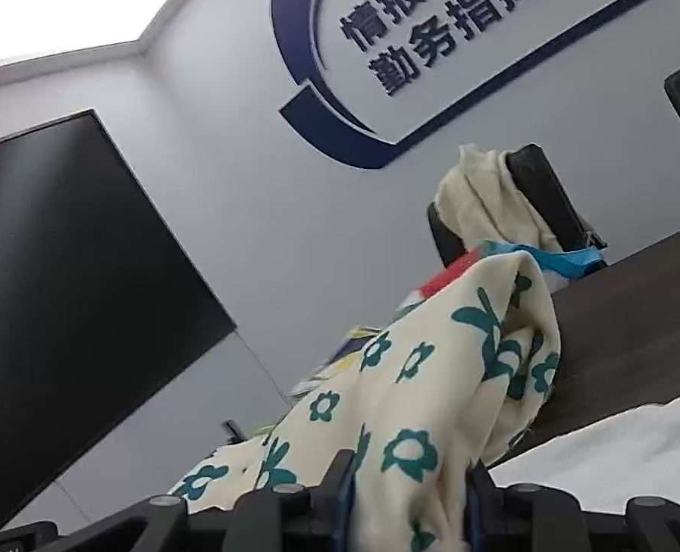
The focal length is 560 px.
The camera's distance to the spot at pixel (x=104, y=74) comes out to 2.90 m.
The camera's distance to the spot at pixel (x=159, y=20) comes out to 2.88 m.
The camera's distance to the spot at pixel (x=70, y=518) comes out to 1.79 m.
